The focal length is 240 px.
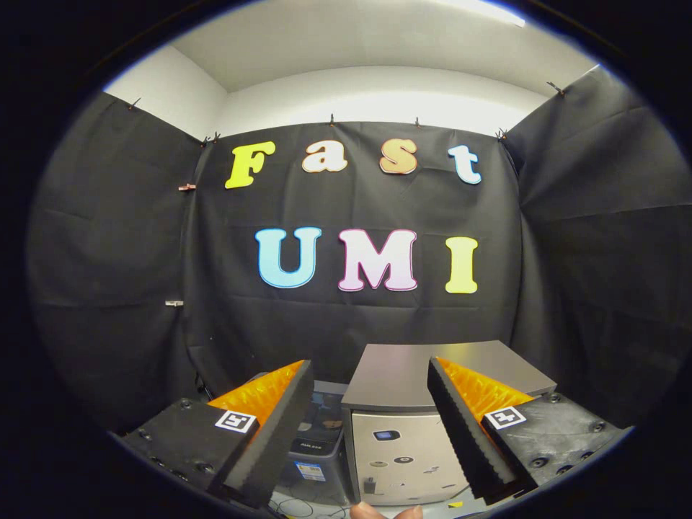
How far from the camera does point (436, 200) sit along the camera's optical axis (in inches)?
41.72

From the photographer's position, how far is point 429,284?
1.003 meters

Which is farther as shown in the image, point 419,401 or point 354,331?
point 354,331

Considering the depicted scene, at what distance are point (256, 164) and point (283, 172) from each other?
19.7 cm

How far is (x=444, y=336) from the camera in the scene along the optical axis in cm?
95.8

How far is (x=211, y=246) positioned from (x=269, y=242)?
346mm

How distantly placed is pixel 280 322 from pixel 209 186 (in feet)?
3.219

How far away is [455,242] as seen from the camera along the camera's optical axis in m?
1.013

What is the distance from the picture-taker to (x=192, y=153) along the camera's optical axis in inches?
45.29

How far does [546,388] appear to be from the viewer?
0.681 ft

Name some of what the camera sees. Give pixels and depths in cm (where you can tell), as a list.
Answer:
- dark storage box [318,447]
- black cloth wall [120,287]
- washing machine [409,425]: 26.9 cm

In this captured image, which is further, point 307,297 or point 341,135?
point 341,135

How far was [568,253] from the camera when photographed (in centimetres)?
61.9

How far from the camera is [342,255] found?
105.5cm

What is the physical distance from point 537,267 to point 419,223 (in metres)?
0.623

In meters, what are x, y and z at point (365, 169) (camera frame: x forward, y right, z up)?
(1.115, 0.086, 0.527)

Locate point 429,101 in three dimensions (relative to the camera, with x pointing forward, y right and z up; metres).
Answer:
(1.163, 0.514, 1.233)

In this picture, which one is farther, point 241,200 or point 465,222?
point 241,200
